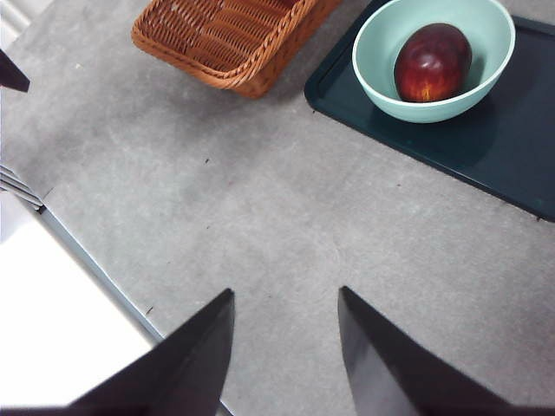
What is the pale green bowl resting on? The pale green bowl is resting on a dark tray.
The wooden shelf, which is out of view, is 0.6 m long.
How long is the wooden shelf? 0.6 m
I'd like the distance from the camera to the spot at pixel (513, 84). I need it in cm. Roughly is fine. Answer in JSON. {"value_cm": 33}
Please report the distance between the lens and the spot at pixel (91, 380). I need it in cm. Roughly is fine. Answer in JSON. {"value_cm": 35}
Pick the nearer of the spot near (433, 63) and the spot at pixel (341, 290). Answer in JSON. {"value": "spot at pixel (341, 290)"}
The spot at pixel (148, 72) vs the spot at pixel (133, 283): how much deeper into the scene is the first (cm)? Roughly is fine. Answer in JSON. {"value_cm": 13}
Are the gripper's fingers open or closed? Open
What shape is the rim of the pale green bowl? Round
